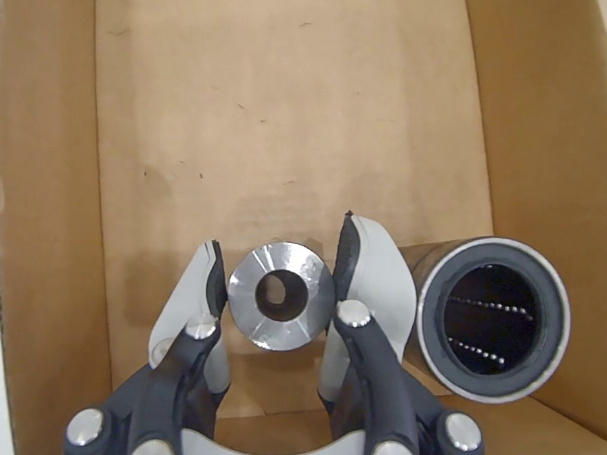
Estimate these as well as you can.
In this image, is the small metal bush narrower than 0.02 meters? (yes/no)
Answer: no
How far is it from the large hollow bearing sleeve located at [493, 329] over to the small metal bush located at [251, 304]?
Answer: About 0.089 meters, straight-line.
